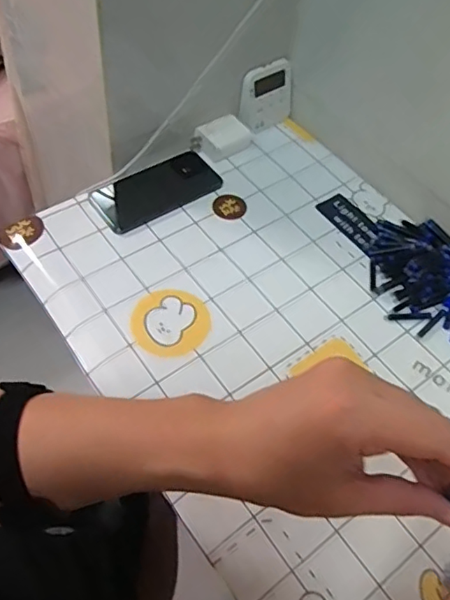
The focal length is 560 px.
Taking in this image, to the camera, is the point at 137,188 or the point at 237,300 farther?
the point at 137,188

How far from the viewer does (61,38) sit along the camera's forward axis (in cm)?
101.9

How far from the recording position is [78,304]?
0.56 metres

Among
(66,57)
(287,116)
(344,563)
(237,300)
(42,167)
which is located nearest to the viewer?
(344,563)

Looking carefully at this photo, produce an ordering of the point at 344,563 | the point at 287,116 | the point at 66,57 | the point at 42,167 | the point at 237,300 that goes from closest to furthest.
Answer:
the point at 344,563 → the point at 237,300 → the point at 287,116 → the point at 66,57 → the point at 42,167

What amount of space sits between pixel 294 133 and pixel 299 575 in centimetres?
53.5

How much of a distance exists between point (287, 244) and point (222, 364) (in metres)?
0.17

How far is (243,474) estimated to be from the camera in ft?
0.97

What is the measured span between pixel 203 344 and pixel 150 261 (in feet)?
0.39

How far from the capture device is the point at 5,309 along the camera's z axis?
1.44 m

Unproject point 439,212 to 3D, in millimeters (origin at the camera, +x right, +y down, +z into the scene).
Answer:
(260, -107, 672)

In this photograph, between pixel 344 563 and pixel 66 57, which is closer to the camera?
pixel 344 563

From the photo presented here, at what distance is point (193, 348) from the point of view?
21.32 inches

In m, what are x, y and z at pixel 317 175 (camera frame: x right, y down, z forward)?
(0.118, -0.159, 0.703)

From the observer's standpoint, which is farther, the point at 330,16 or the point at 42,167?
the point at 42,167

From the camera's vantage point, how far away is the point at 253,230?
64.3cm

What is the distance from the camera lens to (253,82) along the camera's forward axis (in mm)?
695

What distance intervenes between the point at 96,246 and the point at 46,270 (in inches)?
2.35

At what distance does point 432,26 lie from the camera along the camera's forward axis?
58.3cm

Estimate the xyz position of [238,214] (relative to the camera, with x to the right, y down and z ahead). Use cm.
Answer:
(1.6, -10.2, 65.5)

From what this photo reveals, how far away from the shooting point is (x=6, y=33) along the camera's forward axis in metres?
1.09

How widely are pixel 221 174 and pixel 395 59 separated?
23.9cm

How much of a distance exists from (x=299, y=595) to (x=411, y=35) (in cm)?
56.4
